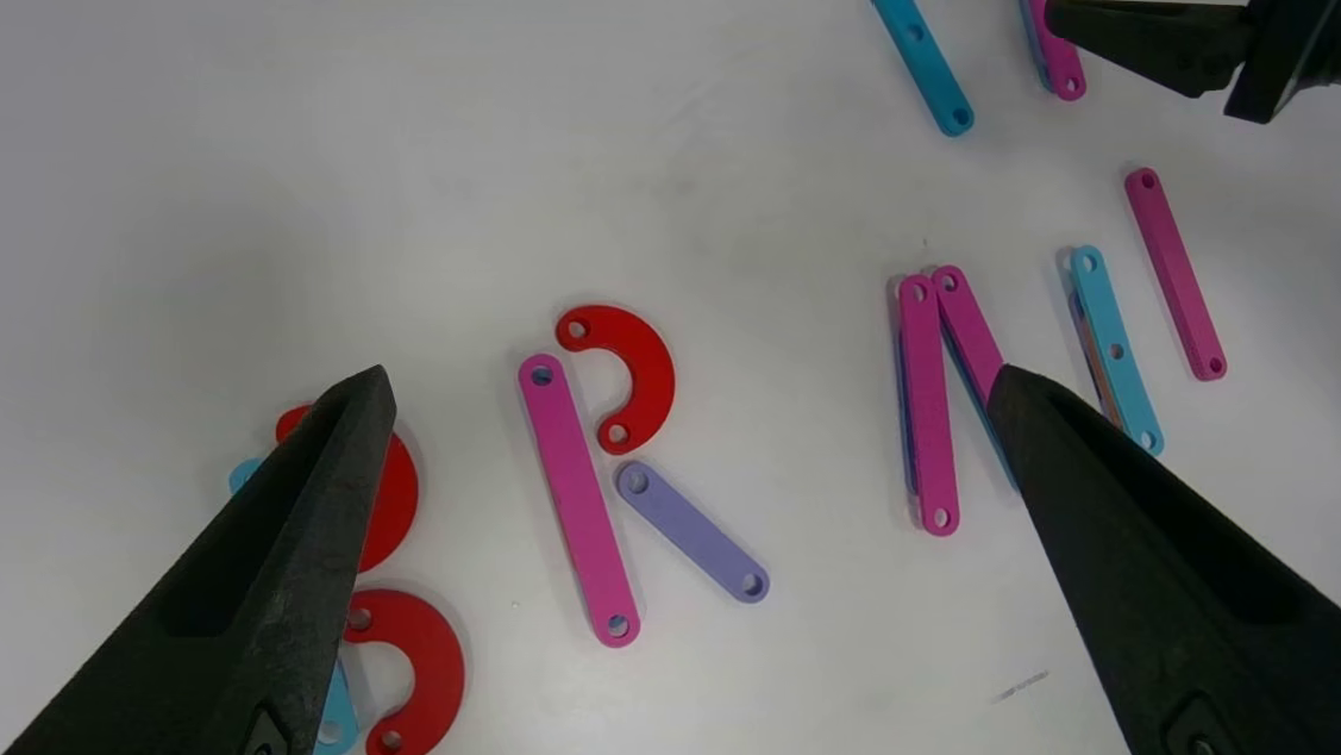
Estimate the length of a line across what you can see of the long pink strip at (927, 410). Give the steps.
True size ≈ 13.0 cm
Edges: (914, 275), (939, 535)
Apparent size = sqrt((939 - 914)^2 + (535 - 275)^2) = 261 px
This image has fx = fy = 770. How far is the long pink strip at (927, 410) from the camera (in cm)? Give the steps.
Distance = focal length * true size / apparent size = 770 * 13.0 / 261 = 38.4 cm
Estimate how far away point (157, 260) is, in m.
0.313
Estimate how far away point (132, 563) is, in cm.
29.7
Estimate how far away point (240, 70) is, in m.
0.330
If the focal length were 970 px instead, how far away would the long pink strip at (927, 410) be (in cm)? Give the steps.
Distance = focal length * true size / apparent size = 970 * 13.0 / 261 = 48.3 cm
